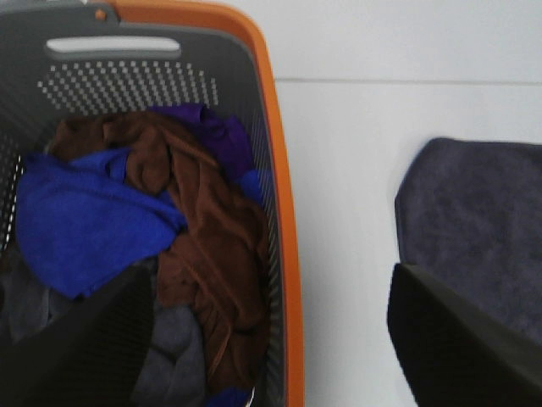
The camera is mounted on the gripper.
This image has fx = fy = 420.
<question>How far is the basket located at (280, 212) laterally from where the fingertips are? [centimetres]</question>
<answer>right: 1.0</answer>
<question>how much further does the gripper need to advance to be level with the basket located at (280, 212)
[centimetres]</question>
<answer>14.9</answer>
